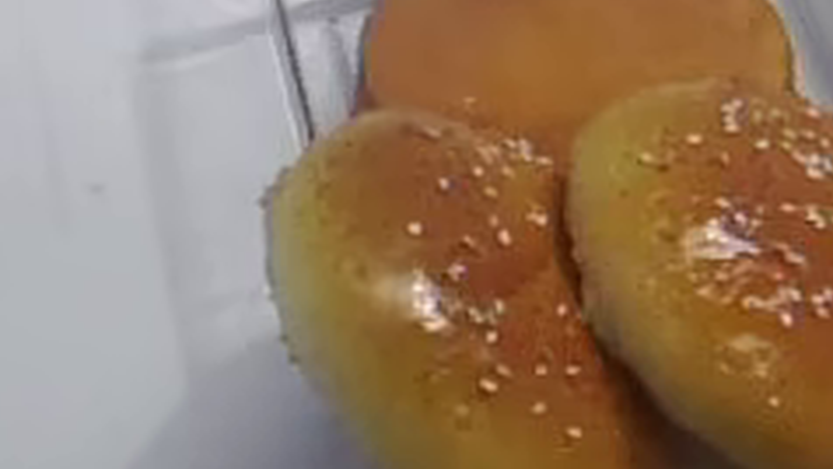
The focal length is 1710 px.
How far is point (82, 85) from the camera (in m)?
0.412
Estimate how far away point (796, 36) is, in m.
0.405
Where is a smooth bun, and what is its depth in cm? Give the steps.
Location: (572, 15)
Edges: (362, 42), (789, 42)
Size in pixels = 789 − 362 = 427 px
Physical size ≈ 9.3 cm
Distance from the camera = focal length × physical size / size in pixels = 1710 × 9.3 / 427 = 37.2 cm
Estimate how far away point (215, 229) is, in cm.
38.9
